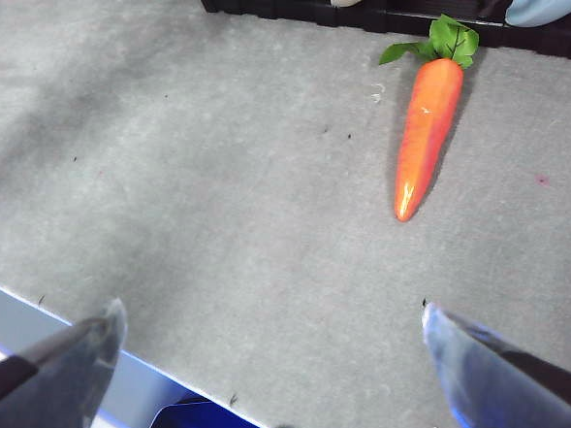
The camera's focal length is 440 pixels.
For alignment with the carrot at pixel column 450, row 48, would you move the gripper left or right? right
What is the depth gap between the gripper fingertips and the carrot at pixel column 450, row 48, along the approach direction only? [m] 0.294
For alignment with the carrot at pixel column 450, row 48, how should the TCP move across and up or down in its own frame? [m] 0.149 right, then 0.083 up
